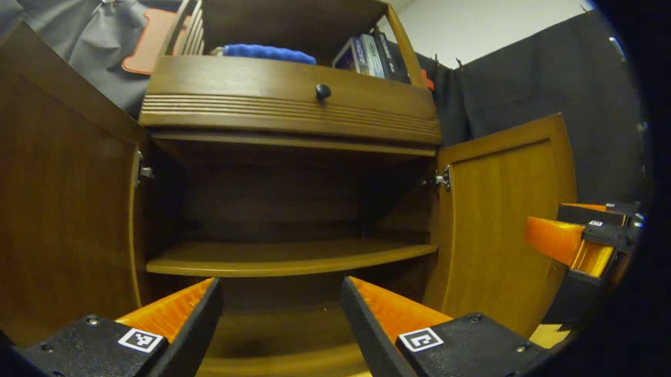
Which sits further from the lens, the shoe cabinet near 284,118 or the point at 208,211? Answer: the point at 208,211
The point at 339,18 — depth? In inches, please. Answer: about 23.5 in
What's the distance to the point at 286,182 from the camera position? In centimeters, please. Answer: about 64.0 cm
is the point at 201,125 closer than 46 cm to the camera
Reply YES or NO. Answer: YES
